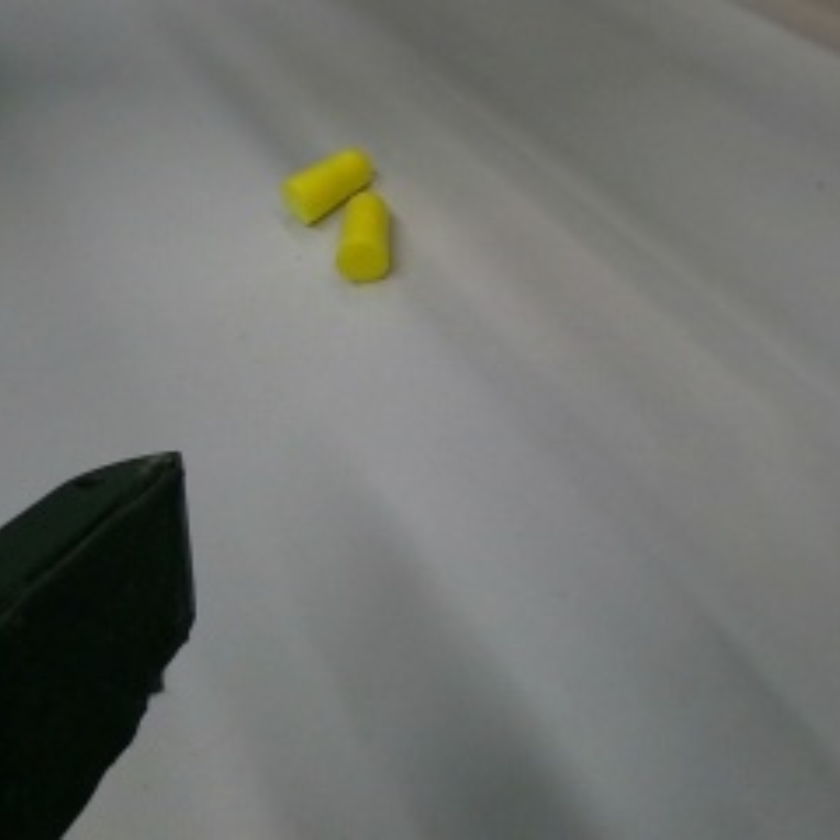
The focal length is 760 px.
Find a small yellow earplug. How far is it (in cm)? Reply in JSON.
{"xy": [316, 190], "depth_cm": 19.8}
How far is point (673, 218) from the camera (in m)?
0.187
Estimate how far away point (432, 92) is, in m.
0.232
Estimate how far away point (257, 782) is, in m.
0.124
